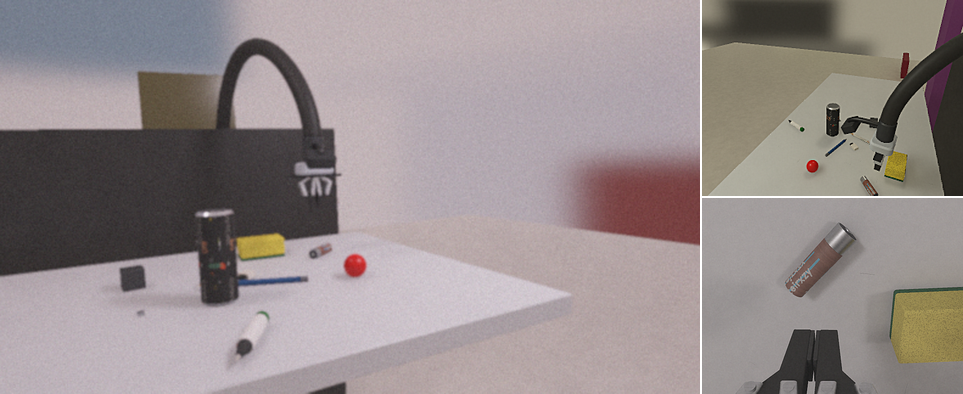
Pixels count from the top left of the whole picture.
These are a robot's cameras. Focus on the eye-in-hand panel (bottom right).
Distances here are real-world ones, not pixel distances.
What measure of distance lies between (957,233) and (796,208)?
137mm

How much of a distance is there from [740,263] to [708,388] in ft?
0.60

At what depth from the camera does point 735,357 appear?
0.26 m

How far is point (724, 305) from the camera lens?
223 mm

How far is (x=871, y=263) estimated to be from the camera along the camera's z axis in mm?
201

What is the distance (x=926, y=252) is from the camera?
0.642 feet

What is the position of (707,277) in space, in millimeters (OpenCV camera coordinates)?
(-117, -18, 208)

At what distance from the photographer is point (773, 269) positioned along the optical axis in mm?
204

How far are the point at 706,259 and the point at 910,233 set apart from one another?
18.1 cm

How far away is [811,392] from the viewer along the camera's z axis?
0.942 feet

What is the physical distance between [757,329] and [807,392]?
112 mm

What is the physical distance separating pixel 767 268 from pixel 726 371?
14.8 cm

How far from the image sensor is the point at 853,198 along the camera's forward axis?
17.5cm

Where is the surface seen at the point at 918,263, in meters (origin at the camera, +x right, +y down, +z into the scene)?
(0.079, -0.029, 0.201)

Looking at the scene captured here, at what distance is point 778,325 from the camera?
235 millimetres

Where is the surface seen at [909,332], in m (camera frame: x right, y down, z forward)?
(0.066, 0.031, 0.188)

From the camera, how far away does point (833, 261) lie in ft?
0.59

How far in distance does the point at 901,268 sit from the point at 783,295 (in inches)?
4.55
